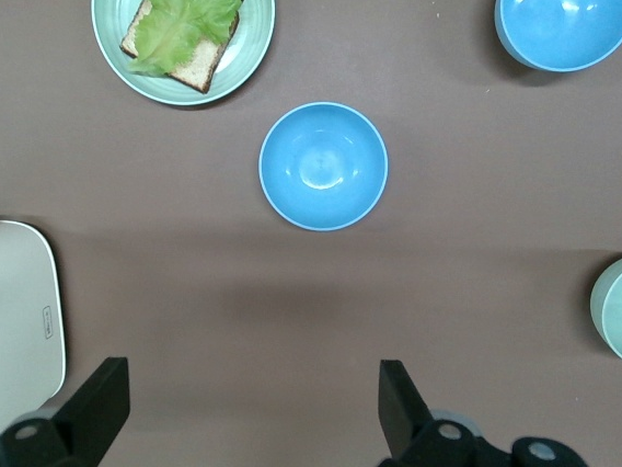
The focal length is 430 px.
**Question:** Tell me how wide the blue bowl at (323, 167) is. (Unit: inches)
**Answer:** 5.4 in

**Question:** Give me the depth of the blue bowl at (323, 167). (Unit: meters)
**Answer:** 0.489 m

